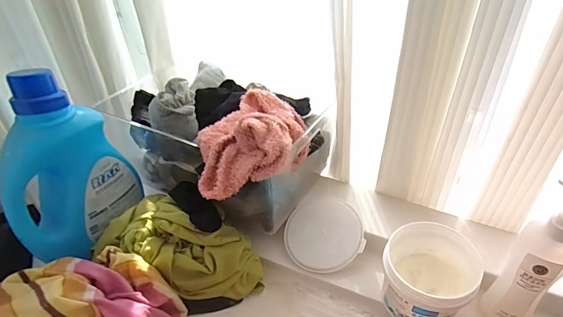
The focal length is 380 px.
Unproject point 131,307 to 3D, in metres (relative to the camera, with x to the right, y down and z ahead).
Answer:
(-0.180, 0.183, 0.472)

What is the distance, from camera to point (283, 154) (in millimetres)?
477

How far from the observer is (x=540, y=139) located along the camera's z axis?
45.2 cm

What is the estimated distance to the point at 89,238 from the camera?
591mm

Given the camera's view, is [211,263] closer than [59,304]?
No

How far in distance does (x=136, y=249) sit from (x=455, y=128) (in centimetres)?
46.8

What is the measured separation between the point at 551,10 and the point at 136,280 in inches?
22.86

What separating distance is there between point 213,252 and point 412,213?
337 millimetres

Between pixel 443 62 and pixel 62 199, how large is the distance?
55.2 cm

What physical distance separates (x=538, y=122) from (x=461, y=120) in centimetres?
9.1

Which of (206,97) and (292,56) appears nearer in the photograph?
(206,97)

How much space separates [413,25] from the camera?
0.43 m

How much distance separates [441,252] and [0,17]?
68.9 cm

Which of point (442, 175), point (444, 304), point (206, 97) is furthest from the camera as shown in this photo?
point (206, 97)

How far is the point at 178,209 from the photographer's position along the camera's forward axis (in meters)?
0.54

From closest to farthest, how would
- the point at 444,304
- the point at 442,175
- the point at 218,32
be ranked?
1. the point at 444,304
2. the point at 442,175
3. the point at 218,32

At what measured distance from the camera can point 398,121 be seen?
0.52 metres

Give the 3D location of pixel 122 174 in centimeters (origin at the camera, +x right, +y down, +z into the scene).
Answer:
(-23.6, 2.7, 60.7)

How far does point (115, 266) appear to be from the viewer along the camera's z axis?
1.663 feet

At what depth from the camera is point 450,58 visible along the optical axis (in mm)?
459

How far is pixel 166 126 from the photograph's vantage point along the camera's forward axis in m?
0.62

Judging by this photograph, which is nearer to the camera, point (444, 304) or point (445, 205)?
point (444, 304)

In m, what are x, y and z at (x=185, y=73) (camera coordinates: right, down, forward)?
(-0.185, -0.166, 0.796)
